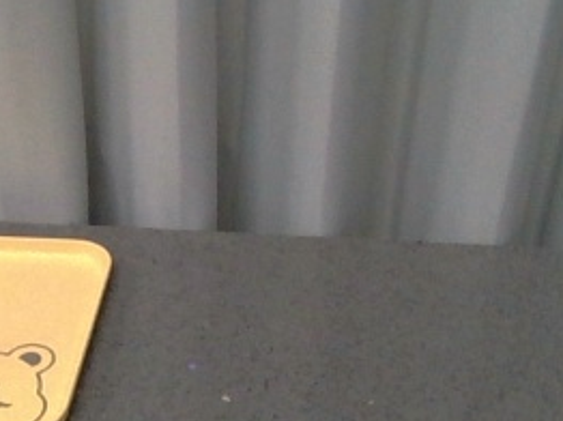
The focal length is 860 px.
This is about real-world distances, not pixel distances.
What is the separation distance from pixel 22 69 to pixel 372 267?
31.4 cm

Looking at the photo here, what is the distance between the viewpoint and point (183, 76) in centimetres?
66.2

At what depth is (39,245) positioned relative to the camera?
67.1 cm

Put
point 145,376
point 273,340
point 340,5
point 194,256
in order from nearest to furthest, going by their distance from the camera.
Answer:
point 145,376
point 273,340
point 340,5
point 194,256

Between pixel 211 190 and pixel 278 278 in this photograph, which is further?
pixel 211 190

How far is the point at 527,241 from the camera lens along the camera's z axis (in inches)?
30.29

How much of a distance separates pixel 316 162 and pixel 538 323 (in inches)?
8.29

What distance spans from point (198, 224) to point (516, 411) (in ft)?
1.022

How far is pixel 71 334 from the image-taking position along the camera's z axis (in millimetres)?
575

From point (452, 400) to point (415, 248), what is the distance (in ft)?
0.647

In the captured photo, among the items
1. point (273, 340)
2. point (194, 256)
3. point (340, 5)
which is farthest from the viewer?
point (194, 256)

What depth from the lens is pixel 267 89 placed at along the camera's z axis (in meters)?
0.701

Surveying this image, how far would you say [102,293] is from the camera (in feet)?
2.018

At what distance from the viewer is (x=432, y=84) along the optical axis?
706 mm

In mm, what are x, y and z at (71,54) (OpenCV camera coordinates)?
(-164, -122, 663)

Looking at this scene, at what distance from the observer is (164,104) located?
67.5 centimetres

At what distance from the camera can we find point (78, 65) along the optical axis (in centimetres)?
67.0

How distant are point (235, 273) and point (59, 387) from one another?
18.9cm

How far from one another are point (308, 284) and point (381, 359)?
10.2 cm

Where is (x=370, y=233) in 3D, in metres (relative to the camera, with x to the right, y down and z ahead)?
(0.077, 0.021, 0.771)

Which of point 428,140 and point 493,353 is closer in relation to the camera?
point 493,353

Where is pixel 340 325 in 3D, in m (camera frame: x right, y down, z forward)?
(0.041, 0.082, 0.614)

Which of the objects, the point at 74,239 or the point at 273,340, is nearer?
the point at 273,340
